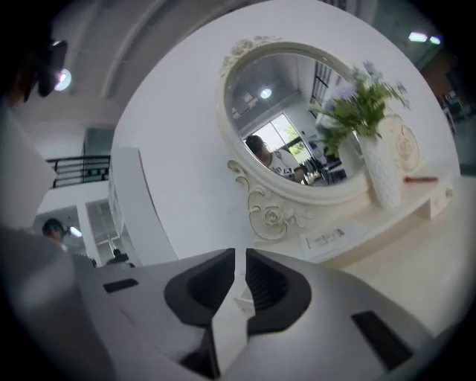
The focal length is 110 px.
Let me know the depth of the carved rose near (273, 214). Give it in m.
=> The depth is 0.324 metres.
